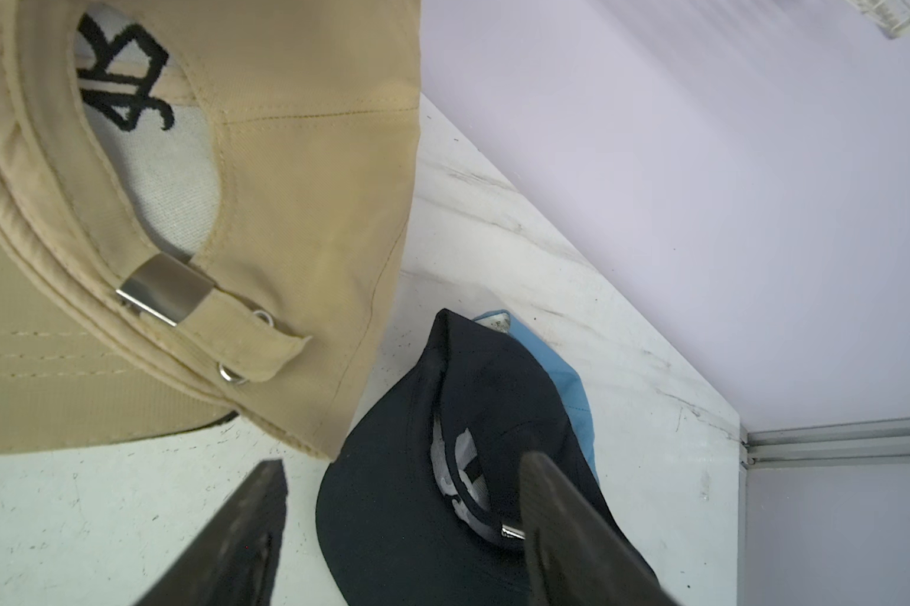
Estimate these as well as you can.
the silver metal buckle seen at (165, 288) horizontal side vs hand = left
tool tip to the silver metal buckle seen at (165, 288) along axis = 1.6 in
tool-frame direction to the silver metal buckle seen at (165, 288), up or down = up
